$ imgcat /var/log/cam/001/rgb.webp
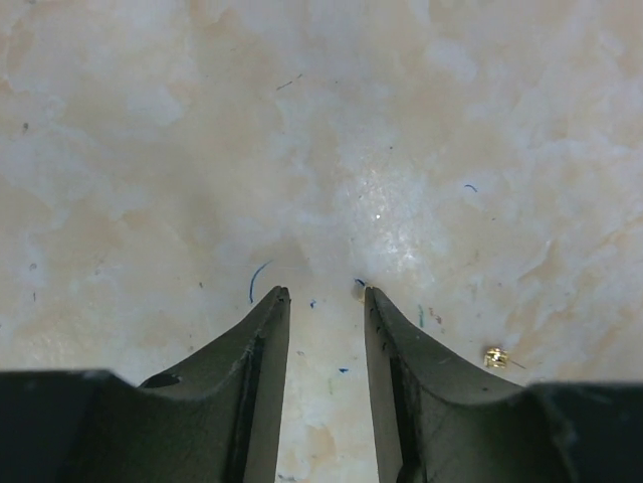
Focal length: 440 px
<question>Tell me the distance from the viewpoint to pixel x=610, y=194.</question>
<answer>8.4 in, roughly.</answer>
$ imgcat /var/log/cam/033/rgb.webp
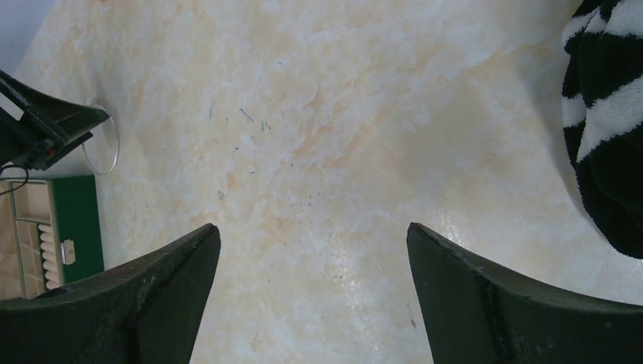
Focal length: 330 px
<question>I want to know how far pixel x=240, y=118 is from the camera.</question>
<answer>Estimated at 14.0 in.</answer>
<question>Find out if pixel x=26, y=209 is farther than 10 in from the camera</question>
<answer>yep</answer>
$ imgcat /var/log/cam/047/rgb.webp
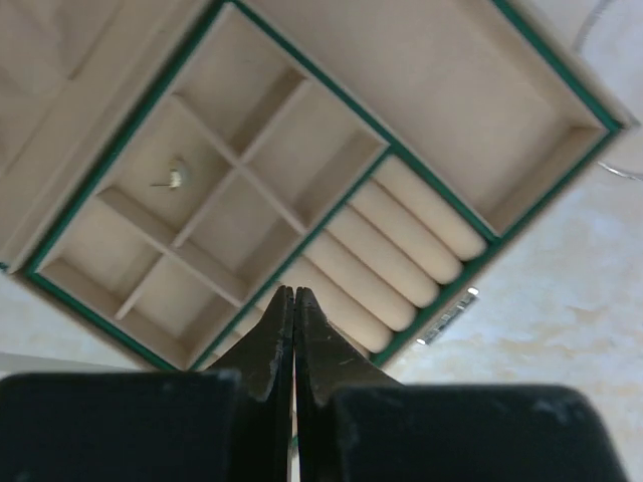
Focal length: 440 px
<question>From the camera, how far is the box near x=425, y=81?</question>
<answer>It's about 7.6 in away.</answer>
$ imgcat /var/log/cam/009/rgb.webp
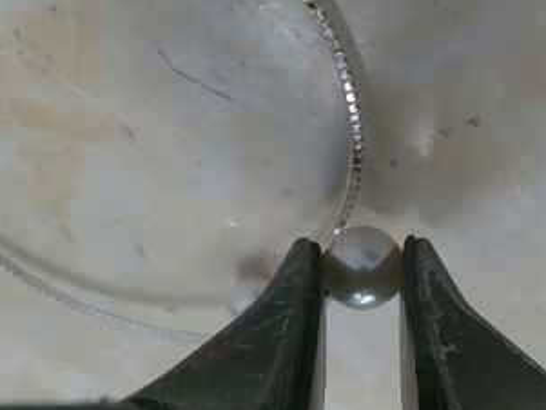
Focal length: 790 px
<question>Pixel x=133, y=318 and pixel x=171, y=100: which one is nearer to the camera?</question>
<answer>The nearer one is pixel x=171, y=100.</answer>
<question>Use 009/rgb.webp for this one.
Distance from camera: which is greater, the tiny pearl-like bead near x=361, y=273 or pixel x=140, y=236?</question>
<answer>Pixel x=140, y=236 is deeper.</answer>
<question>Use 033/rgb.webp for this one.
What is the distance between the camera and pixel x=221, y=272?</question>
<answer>The depth is 15.7 in.</answer>
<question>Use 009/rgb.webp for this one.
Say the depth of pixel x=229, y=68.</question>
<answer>It's about 5.7 in away.</answer>
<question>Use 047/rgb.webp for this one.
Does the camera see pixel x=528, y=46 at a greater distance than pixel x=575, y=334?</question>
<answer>nope</answer>
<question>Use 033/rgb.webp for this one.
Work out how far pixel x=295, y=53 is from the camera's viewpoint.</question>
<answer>Pixel x=295, y=53 sits about 12.3 in away.</answer>
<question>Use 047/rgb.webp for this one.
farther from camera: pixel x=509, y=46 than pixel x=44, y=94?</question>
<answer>yep</answer>
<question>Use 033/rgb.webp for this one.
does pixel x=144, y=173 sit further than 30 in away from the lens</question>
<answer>nope</answer>
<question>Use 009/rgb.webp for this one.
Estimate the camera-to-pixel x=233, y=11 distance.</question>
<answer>Approximately 5.4 in.</answer>
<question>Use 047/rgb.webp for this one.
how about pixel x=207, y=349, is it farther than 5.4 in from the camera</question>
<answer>yep</answer>
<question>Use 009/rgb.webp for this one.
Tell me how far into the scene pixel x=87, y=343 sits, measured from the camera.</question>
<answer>The camera is 8.3 in from pixel x=87, y=343.</answer>
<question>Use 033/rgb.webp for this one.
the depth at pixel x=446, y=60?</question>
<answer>The depth is 9.7 in.</answer>
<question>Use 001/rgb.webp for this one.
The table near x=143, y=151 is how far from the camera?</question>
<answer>The camera is 7.0 in from the table near x=143, y=151.</answer>
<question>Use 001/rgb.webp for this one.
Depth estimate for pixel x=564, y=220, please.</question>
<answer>8.3 in, roughly.</answer>
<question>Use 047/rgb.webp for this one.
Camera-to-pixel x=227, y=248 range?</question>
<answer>Pixel x=227, y=248 sits about 8.1 in away.</answer>
